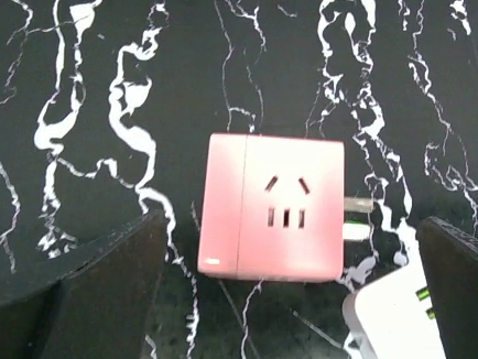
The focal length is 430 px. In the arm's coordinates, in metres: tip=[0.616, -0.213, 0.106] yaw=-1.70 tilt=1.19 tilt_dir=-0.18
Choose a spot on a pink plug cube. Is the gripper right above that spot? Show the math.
Pink plug cube: pixel (271, 205)
Spot straight below the gripper: (286, 242)
Error right in the picture ≈ -0.007 m
Error up in the picture ≈ 0.015 m
Picture right, in the arm's axes = (cos(yaw), sin(yaw)) = (cos(-1.70), sin(-1.70)) = (-0.129, -0.992)
Picture up, in the arm's axes = (-sin(yaw), cos(yaw)) = (0.992, -0.129)
Move = error right * picture right + error up * picture up = -0.007 * (-0.129, -0.992) + 0.015 * (0.992, -0.129) = (0.016, 0.005) m
Target = tip + move = (0.616, -0.213) + (0.016, 0.005) = (0.632, -0.208) m
Length of the move = sqrt(0.016^2 + 0.005^2) = 0.017 m
Lined up (within 0.02 m)? 0.017 < 0.02, so yes
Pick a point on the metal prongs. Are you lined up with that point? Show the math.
Metal prongs: pixel (355, 232)
Spot straight below the gripper: (286, 242)
Error right in the picture ≈ 0.034 m
Error up in the picture ≈ 0.008 m
Picture right, in the arm's axes = (cos(yaw), sin(yaw)) = (cos(-1.70), sin(-1.70)) = (-0.129, -0.992)
Picture up, in the arm's axes = (-sin(yaw), cos(yaw)) = (0.992, -0.129)
Move = error right * picture right + error up * picture up = 0.034 * (-0.129, -0.992) + 0.008 * (0.992, -0.129) = (0.004, -0.035) m
Target = tip + move = (0.616, -0.213) + (0.004, -0.035) = (0.620, -0.248) m
Length of the move = sqrt(0.004^2 + (-0.035)^2) = 0.035 m
Lined up (within 0.02 m)? 0.035 >= 0.02, so no
